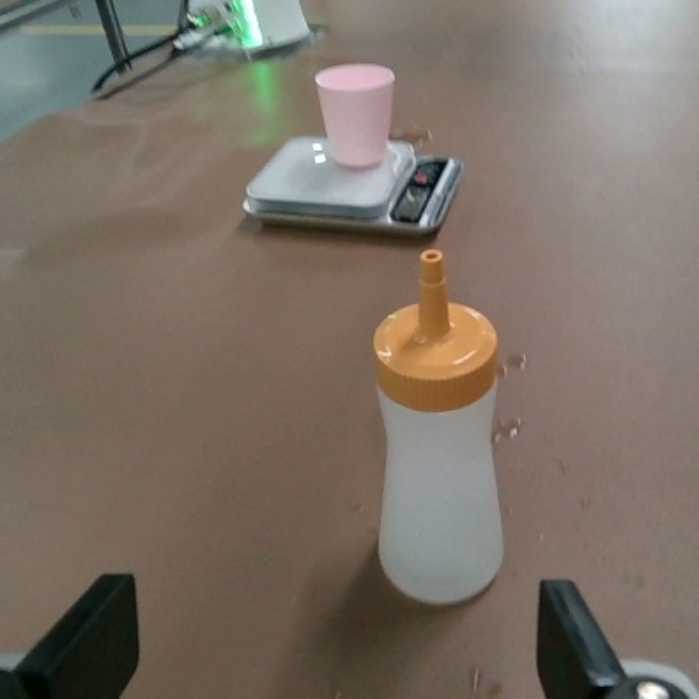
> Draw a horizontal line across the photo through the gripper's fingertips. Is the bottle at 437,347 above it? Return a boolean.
True
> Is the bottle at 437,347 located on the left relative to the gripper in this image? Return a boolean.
False
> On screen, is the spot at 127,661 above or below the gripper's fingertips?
Below
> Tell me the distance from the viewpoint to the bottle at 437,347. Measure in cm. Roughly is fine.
Approx. 29 cm
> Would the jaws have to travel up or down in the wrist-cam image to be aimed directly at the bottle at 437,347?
Up
